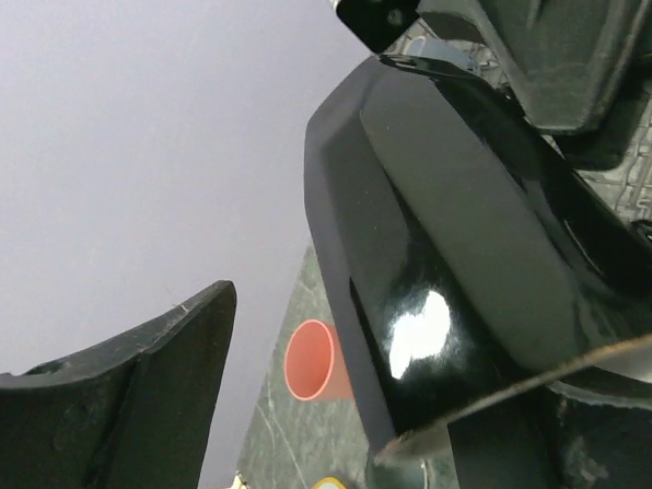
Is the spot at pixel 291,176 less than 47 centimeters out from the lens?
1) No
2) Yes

1) No

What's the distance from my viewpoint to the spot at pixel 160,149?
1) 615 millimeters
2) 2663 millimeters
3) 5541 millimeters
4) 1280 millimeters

1) 615 millimeters

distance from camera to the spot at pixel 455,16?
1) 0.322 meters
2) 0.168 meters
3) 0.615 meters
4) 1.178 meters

2) 0.168 meters

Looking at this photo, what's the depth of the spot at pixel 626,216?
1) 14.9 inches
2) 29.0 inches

1) 14.9 inches

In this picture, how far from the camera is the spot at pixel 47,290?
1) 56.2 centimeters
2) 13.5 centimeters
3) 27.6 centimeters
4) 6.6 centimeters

1) 56.2 centimeters

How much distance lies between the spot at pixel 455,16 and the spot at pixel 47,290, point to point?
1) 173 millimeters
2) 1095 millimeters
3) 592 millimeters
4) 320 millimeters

3) 592 millimeters

